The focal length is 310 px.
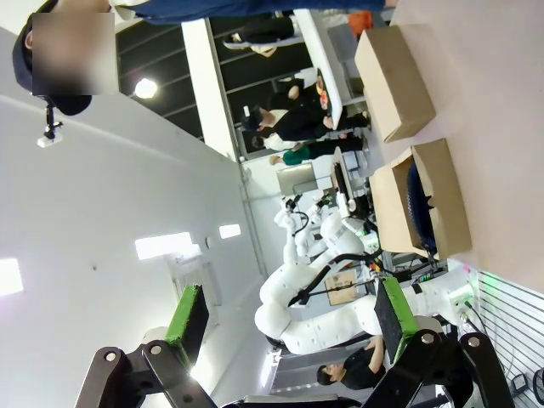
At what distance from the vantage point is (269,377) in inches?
160.14

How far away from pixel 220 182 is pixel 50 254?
3311mm

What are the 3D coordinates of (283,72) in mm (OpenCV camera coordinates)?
(224, -2723, 5677)

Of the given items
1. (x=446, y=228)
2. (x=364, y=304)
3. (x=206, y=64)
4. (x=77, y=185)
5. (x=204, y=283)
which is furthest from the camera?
(x=206, y=64)

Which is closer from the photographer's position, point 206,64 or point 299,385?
point 299,385

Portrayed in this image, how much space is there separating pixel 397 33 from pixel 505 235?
497 millimetres

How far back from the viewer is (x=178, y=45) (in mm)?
5357

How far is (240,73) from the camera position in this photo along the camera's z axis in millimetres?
5731

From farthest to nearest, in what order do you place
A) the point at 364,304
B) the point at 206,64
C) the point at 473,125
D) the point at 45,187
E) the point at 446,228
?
the point at 206,64 > the point at 45,187 > the point at 364,304 > the point at 446,228 > the point at 473,125

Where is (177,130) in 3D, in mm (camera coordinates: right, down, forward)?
(-1177, -1000, 3632)

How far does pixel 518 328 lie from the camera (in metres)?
0.569

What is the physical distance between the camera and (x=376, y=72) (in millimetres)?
632

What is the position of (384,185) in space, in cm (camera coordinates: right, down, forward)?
(33.7, -7.6, 88.5)

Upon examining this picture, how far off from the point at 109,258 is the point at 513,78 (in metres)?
2.349

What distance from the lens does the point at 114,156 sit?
2.342m

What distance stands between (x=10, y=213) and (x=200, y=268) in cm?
224.6

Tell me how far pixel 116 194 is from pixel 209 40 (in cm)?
459.6

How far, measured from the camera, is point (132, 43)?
5.169 metres

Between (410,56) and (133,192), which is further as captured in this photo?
(133,192)

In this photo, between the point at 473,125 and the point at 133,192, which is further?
the point at 133,192

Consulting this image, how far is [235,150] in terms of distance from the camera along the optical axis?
18.597 ft

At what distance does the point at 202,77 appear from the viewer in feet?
18.231

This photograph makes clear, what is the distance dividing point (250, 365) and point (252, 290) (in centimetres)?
127.9
